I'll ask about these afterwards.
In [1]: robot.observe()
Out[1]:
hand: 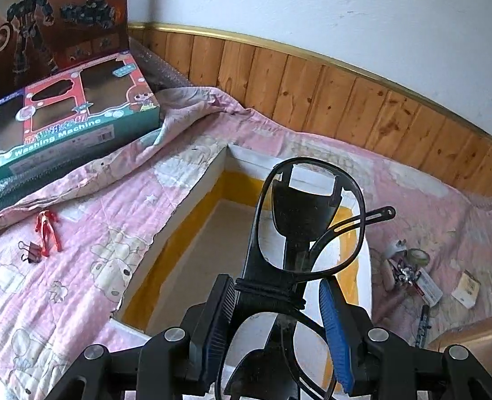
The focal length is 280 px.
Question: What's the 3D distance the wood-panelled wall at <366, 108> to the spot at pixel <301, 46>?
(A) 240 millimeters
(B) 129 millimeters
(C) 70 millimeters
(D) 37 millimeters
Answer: (A) 240 millimeters

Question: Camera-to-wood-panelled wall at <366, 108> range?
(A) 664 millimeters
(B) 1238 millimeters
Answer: (A) 664 millimeters

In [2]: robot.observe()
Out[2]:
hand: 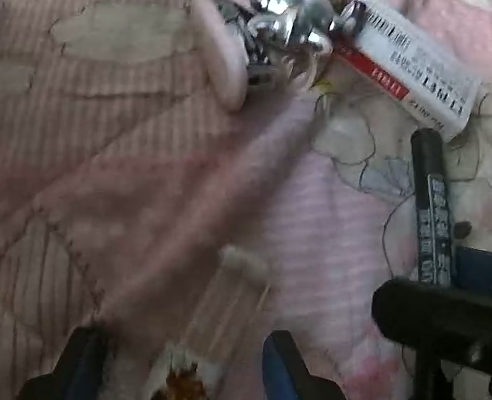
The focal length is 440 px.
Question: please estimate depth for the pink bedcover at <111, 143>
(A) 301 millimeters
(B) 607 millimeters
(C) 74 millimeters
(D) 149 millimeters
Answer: (D) 149 millimeters

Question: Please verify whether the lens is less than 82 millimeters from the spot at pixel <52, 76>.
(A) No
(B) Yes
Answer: (A) No

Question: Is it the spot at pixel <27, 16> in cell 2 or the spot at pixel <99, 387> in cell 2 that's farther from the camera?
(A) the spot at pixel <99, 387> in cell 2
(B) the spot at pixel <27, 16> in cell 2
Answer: (B) the spot at pixel <27, 16> in cell 2

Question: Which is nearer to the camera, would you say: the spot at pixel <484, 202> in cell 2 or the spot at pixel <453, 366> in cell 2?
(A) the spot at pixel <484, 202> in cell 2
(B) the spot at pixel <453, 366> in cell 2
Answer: (B) the spot at pixel <453, 366> in cell 2

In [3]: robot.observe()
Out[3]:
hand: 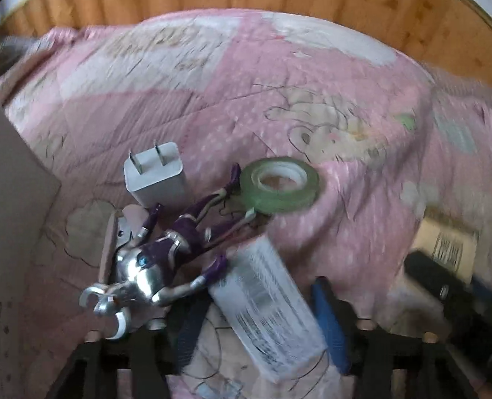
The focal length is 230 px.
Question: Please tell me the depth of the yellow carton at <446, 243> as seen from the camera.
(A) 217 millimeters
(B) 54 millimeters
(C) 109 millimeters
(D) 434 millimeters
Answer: (C) 109 millimeters

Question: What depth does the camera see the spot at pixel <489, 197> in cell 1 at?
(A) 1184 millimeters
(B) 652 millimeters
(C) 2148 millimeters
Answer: (B) 652 millimeters

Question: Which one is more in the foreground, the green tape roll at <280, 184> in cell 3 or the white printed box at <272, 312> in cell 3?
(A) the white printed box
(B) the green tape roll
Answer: (A) the white printed box

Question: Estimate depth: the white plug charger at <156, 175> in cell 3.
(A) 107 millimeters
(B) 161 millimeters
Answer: (A) 107 millimeters

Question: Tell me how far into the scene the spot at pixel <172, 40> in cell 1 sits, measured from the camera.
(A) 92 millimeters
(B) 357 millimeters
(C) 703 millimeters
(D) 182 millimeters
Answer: (C) 703 millimeters

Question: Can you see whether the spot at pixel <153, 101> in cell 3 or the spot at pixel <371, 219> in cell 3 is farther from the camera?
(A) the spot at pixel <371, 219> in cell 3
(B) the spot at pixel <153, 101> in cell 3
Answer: (B) the spot at pixel <153, 101> in cell 3

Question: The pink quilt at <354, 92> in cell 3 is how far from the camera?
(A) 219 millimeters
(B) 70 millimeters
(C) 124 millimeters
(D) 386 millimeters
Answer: (A) 219 millimeters

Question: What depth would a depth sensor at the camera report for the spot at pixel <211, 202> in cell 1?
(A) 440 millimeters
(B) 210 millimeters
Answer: (A) 440 millimeters

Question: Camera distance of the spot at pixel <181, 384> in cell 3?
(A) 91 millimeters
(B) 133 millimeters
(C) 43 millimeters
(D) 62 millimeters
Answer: (A) 91 millimeters

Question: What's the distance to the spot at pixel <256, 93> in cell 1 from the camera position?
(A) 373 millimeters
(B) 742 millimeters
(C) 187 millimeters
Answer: (B) 742 millimeters

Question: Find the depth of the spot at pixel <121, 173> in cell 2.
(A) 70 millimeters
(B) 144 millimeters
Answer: (B) 144 millimeters

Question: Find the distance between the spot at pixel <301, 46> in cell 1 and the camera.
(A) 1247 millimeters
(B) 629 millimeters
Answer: (B) 629 millimeters

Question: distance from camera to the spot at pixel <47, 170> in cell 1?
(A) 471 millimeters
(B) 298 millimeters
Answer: (A) 471 millimeters

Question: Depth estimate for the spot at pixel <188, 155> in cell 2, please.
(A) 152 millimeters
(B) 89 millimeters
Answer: (A) 152 millimeters

